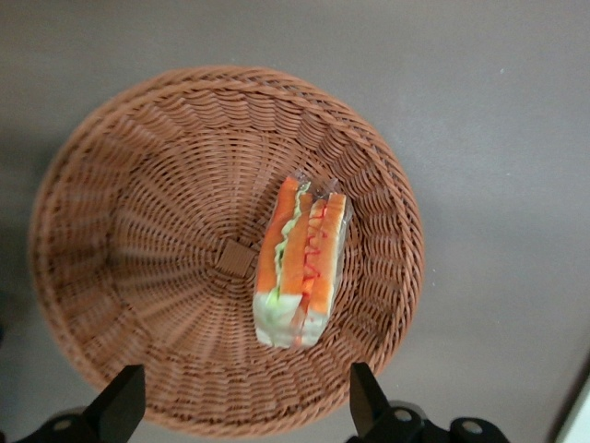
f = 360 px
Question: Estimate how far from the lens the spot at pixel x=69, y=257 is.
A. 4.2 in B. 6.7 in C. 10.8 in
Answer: C

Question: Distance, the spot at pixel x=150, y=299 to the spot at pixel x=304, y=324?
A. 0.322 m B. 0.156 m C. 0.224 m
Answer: B

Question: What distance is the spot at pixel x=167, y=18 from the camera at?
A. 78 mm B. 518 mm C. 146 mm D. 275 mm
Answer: D

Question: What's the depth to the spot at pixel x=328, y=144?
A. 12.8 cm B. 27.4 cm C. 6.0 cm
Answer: B

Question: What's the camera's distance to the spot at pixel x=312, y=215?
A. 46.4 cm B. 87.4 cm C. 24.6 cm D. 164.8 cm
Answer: C

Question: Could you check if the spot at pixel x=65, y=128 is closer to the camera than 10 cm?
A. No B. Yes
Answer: A

